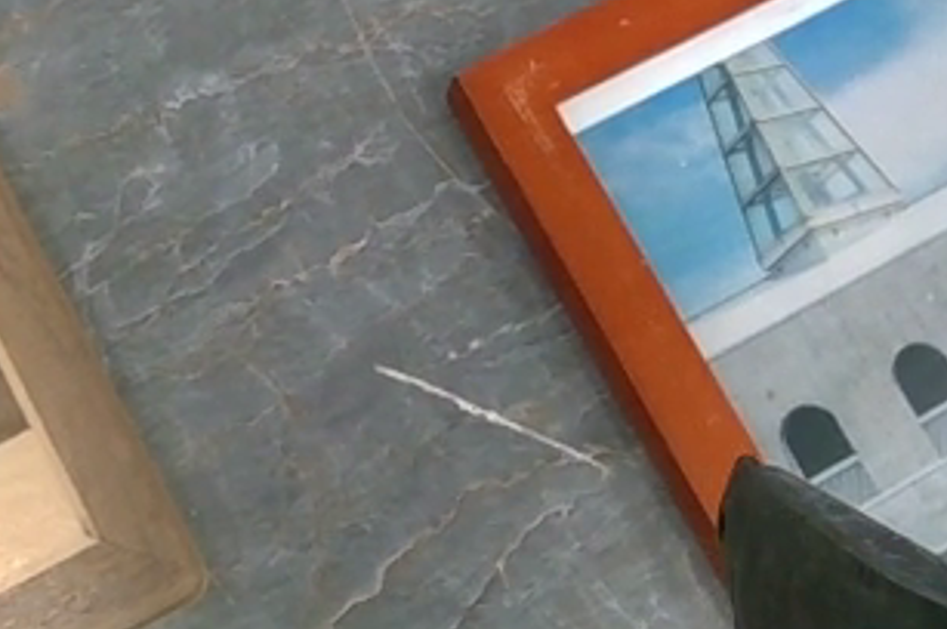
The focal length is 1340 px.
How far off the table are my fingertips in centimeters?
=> 20.9
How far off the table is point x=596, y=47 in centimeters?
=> 1.7
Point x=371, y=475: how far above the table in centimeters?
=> 0.0
